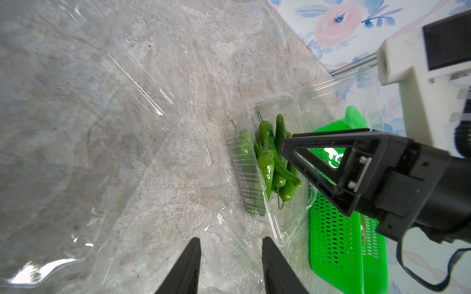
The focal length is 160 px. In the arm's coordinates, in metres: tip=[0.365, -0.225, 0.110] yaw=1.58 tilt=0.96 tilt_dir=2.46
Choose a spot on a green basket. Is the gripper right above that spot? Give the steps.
Green basket: at (350, 265)
Spot straight below the gripper: (167, 219)
Offset right in the image ≈ 0.283 m
Offset up in the image ≈ -0.090 m
Image right, in the arm's axes = (cos(yaw), sin(yaw)) = (cos(1.58), sin(1.58)) = (-0.009, 1.000)
Image up, in the arm's axes = (-sin(yaw), cos(yaw)) = (-1.000, -0.009)
Move = offset right * image right + offset up * image up = 0.283 * (-0.009, 1.000) + (-0.090) * (-1.000, -0.009) = (0.087, 0.284) m
New position = tip + move = (0.365, -0.225) + (0.087, 0.284) = (0.452, 0.059) m
Length of the move = sqrt(0.087^2 + 0.284^2) = 0.297 m
Lined up (within 0.02 m)? 0.297 >= 0.02, so no
